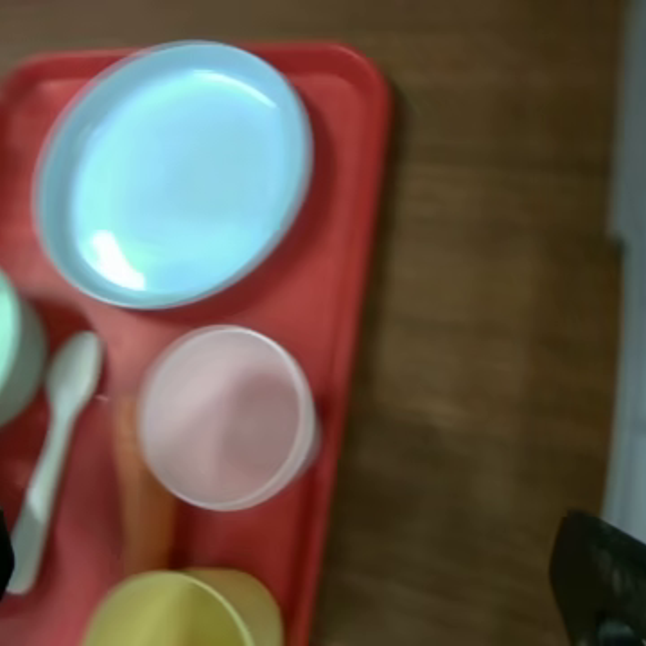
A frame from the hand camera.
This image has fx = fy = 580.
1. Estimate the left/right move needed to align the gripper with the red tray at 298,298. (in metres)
right: 0.013 m
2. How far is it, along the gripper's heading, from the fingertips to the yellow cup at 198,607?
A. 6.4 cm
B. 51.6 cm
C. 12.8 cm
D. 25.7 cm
C
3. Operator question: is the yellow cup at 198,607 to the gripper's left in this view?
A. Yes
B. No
A
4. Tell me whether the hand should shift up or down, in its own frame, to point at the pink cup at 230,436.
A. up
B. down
B
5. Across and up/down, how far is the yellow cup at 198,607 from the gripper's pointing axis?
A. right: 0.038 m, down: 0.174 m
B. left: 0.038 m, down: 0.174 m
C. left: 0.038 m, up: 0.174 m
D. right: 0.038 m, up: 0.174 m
B
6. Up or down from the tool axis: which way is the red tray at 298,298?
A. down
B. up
A
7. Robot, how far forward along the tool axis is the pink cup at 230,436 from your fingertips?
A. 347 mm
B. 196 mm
B
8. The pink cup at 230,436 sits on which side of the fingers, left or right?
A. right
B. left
B
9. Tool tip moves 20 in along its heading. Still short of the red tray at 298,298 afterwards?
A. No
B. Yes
A
